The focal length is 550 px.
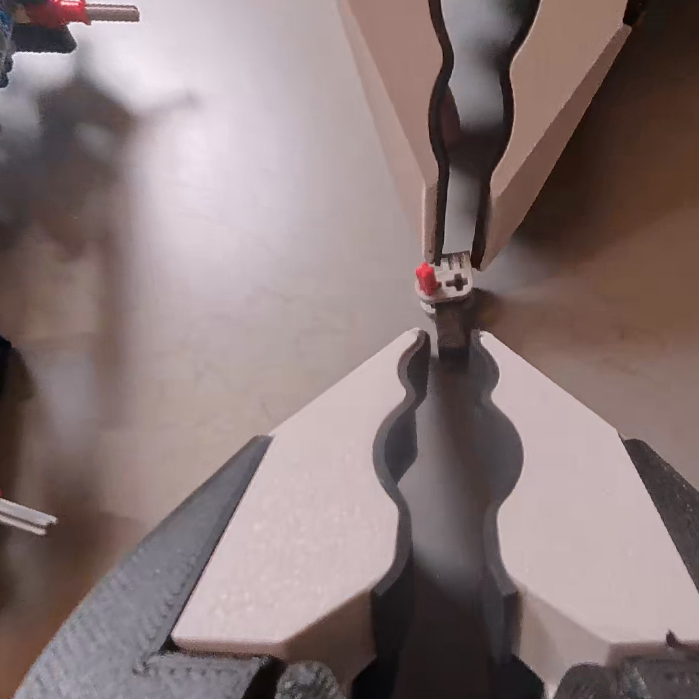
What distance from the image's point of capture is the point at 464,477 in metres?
0.141

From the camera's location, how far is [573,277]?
5.97 inches

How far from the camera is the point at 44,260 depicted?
0.660 ft

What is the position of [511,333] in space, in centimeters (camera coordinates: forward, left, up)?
(15.1, -4.8, 0.5)

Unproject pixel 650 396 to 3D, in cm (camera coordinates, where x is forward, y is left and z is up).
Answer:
(13.4, -8.3, -1.3)

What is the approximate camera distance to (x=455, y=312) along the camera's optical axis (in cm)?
14.9

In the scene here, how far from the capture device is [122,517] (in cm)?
16.2

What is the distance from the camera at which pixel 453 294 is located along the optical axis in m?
0.144

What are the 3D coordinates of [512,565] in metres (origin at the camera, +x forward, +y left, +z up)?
(0.068, -0.022, -0.029)

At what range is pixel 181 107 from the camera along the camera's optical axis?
21.1cm

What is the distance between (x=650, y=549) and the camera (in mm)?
67

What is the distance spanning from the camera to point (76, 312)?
191 millimetres
